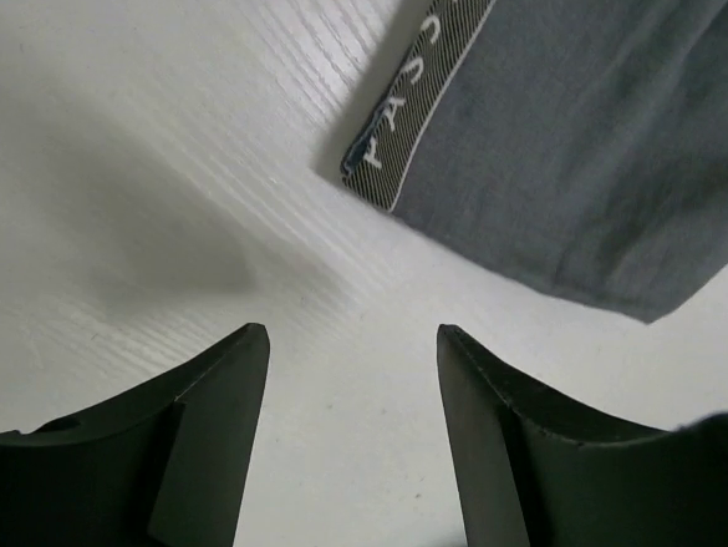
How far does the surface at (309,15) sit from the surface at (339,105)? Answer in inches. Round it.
approx 1 inch
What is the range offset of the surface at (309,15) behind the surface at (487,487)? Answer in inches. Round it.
Around 2 inches deeper.
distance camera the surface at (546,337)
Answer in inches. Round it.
Looks like 9 inches.
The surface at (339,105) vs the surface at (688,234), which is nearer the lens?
The surface at (339,105) is closer to the camera.
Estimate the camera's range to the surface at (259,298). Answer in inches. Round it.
Looks like 6 inches.
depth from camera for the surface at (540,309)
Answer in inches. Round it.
It's roughly 9 inches from the lens.
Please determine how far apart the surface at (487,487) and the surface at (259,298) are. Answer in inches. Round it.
Best guess: 4 inches.
